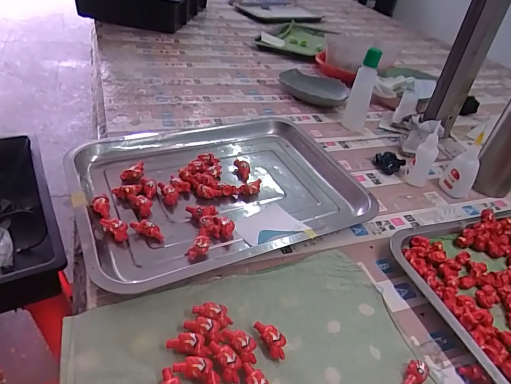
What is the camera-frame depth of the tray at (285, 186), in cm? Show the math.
Edge pixels: (84, 267), (374, 196)
Physical size across the line of sight ≈ 39.0 cm
Apparent size = √((374 − 84)² + (267 − 196)²) = 299 px
Focal length ≈ 380 px
Distance from the camera = focal length × physical size / apparent size = 380 × 39.0 / 299 = 49.6 cm
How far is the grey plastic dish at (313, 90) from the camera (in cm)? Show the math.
Edge pixels: (278, 79), (347, 97)
Physical size across the line of sight ≈ 15.2 cm
Apparent size = √((347 − 278)² + (97 − 79)²) = 71 px
Distance from the camera = focal length × physical size / apparent size = 380 × 15.2 / 71 = 81.4 cm
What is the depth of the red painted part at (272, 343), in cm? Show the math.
Edge pixels: (259, 321), (281, 359)
Physical size across the line of sight ≈ 3.9 cm
Apparent size = √((281 − 259)² + (359 − 321)²) = 44 px
Distance from the camera = focal length × physical size / apparent size = 380 × 3.9 / 44 = 33.7 cm
